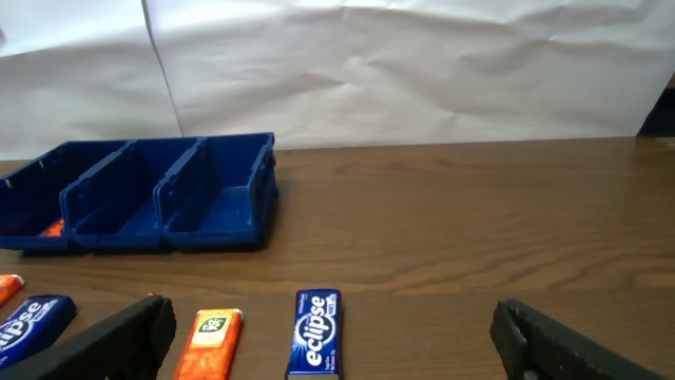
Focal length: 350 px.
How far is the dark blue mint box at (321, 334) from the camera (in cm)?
26.2
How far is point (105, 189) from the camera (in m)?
0.41
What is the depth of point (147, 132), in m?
0.60
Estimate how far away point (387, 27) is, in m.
0.51
